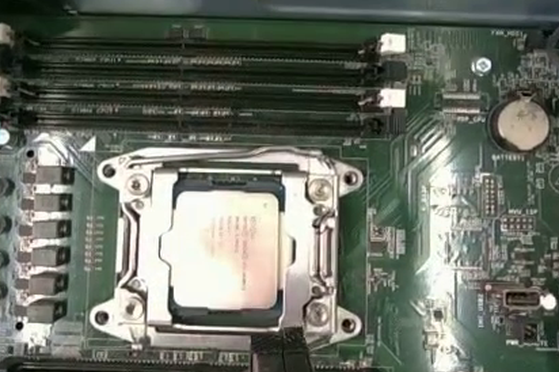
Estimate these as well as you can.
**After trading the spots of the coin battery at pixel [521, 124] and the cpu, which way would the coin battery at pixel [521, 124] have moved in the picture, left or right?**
Left

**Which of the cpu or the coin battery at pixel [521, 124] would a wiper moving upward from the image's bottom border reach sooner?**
The cpu

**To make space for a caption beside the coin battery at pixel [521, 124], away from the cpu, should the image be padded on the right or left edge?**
Right

